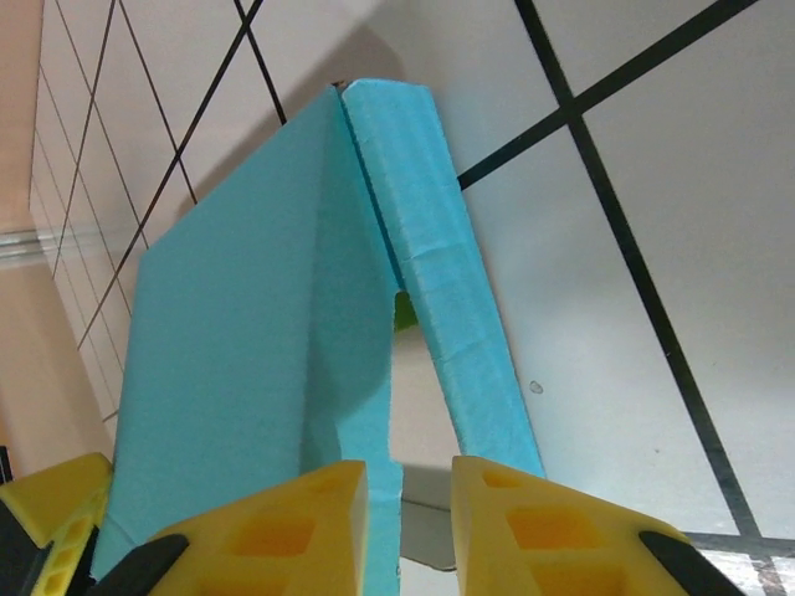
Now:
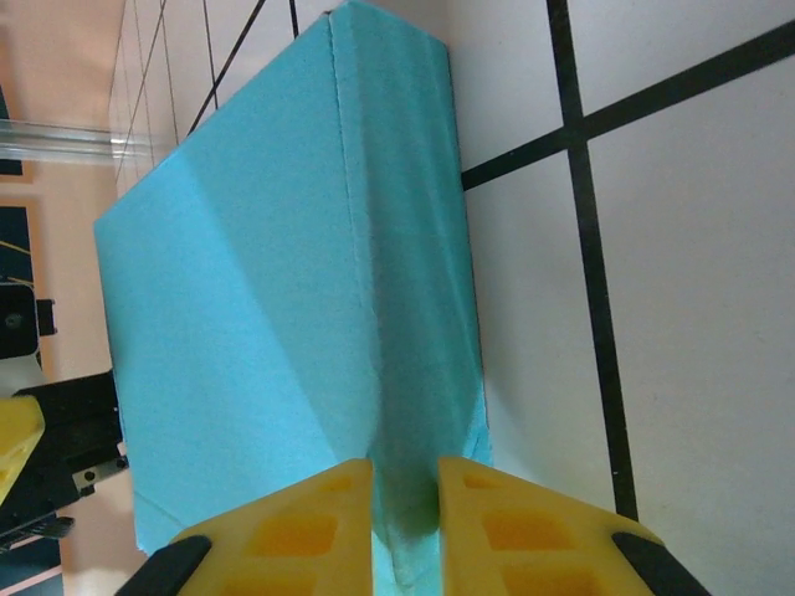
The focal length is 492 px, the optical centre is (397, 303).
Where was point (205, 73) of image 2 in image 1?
[163, 146]
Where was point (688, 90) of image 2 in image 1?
[655, 60]
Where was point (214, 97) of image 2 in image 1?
[179, 165]
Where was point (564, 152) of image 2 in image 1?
[564, 126]
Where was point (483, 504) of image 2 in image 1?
on the gripper
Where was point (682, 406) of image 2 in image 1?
[710, 291]
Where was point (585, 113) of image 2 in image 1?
[575, 95]
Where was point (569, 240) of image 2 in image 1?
[585, 194]
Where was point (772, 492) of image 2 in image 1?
[793, 328]
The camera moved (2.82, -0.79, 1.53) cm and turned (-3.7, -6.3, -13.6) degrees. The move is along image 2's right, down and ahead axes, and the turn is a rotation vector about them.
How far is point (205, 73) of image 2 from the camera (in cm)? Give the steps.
Same point in image 1: (163, 146)
Lens distortion: small
With the camera's turn undone = (163, 146) rotated by (3.7, 6.3, 13.6) degrees = (266, 74)
Parallax in x = 266 - 205 = 61 px
Pixels from centre = 266 - 397 = -131 px
Depth = (focal length * move right - pixels from centre * move ahead) / parallax = (492 * 2.82 - (-131) * 1.53) / 61 = (1387.44 - (-200.43)) / 61 = 1587.87 / 61 = 26.0 cm
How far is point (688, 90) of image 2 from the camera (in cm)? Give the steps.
Same point in image 1: (655, 60)
Lens distortion: small
With the camera's turn undone = (655, 60) rotated by (3.7, 6.3, 13.6) degrees = (799, 82)
Parallax in x = 799 - 688 = 111 px
Pixels from centre = 799 - 397 = 402 px
Depth = (focal length * move right - pixels from centre * move ahead) / parallax = (492 * 2.82 - 402 * 1.53) / 111 = (1387.44 - 615.06) / 111 = 772.38 / 111 = 7.0 cm
